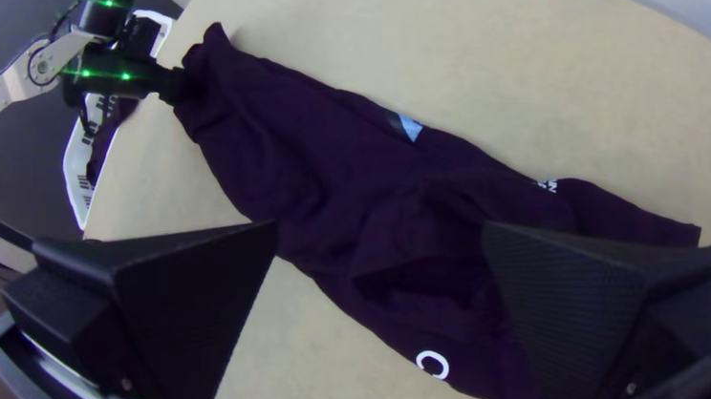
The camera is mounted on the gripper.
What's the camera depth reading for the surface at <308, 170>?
0.312 m.
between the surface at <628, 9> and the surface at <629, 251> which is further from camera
The surface at <628, 9>.
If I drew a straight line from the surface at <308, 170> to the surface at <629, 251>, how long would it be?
0.284 m.
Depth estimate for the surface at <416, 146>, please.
0.273 m.
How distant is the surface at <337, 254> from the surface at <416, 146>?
0.116 m.
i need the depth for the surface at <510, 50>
0.263 m.
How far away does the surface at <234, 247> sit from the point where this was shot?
0.083 m.
